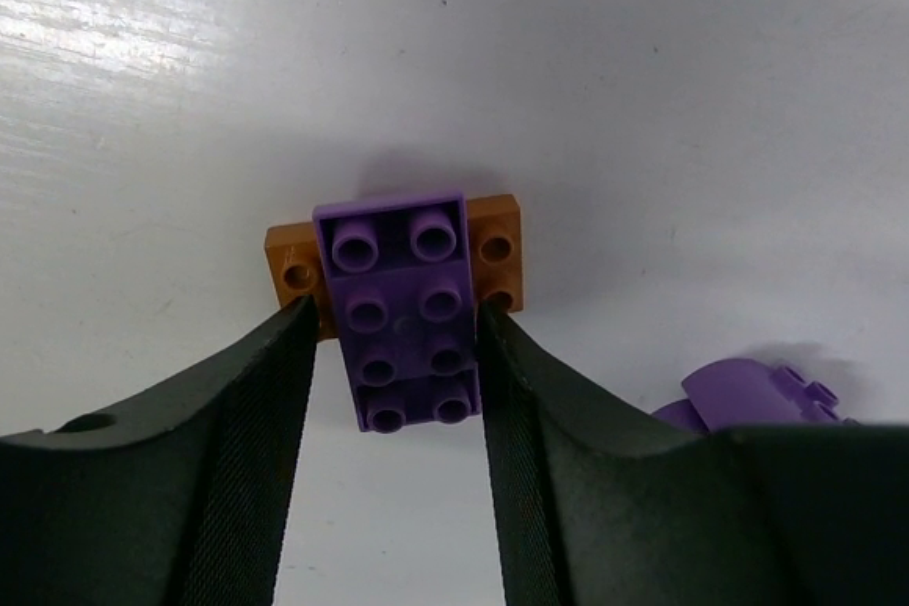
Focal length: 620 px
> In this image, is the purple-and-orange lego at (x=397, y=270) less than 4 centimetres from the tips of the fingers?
Yep
